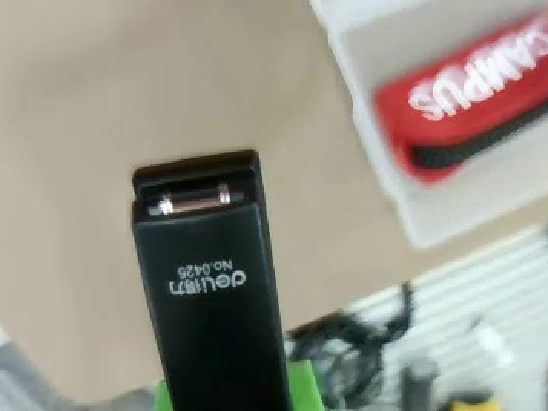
**Which is further into the scene, pixel column 89, row 348 or pixel column 112, row 65?**
pixel column 89, row 348

**Next, the distance between pixel column 62, row 278 and pixel column 180, row 241. Report lengths in inches. A rough figure will do.**
19 inches

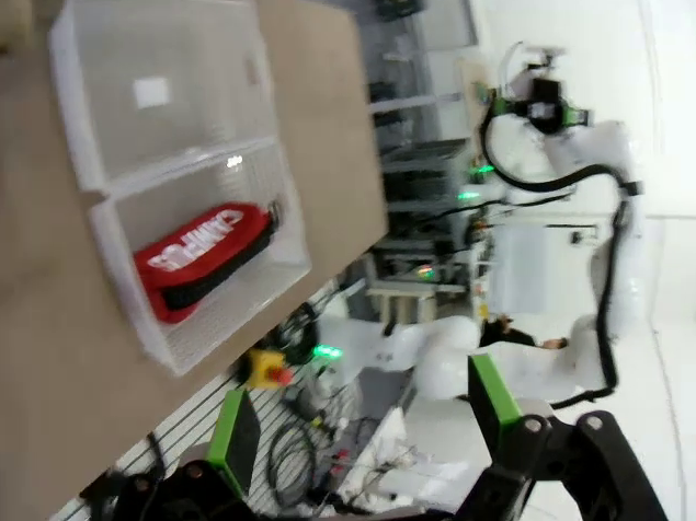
**Which is further into the scene, pixel column 114, row 473 or pixel column 645, row 360?**
pixel column 645, row 360

**Next, the distance between pixel column 409, row 458 and pixel column 645, row 360. Report lengths in inches. A rough figure will do.**
125 inches

